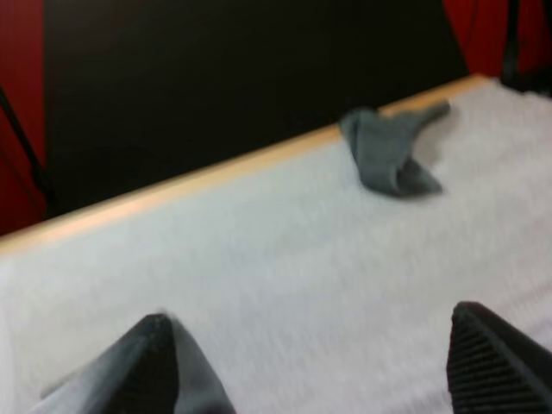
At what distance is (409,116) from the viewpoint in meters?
0.86

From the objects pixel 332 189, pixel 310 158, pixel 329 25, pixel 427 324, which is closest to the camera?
pixel 427 324

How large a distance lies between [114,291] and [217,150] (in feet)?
2.60

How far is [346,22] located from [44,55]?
725mm

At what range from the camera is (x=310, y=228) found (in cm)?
70.2

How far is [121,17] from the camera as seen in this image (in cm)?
119.2

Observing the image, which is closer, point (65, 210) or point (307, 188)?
point (307, 188)

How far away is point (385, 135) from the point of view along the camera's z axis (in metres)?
0.81

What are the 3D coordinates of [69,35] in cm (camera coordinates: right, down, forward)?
(-48.5, -40.4, 118.3)

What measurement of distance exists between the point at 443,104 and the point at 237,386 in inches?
23.84

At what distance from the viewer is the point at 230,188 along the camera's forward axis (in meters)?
0.82

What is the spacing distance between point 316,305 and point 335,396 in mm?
119

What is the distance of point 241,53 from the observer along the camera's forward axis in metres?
1.31

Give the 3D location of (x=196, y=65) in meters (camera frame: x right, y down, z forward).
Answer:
(-0.222, -0.372, 1.295)

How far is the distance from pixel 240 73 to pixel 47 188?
533 millimetres

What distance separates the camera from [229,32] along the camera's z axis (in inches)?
50.28

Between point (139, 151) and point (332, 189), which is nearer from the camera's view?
point (332, 189)

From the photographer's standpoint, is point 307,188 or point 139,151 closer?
point 307,188

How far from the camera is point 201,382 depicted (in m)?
0.50

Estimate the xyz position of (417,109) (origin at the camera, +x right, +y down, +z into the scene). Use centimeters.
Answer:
(22.7, -18.5, 91.6)

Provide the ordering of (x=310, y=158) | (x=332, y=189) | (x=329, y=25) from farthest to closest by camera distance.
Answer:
(x=329, y=25)
(x=310, y=158)
(x=332, y=189)

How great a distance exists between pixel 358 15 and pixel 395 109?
1.678ft

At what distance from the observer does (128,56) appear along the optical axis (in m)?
1.24
